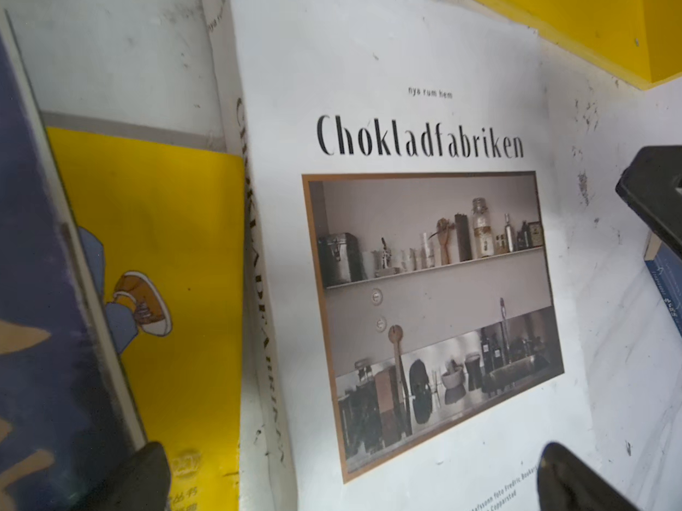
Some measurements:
In the end effector's frame, what displacement reaches the white book?
Options: 0.4 inches to the right / 3.0 inches up / 4.3 inches forward | 0.4 inches to the right / 3.0 inches down / 4.3 inches forward
0.4 inches to the right / 3.0 inches up / 4.3 inches forward
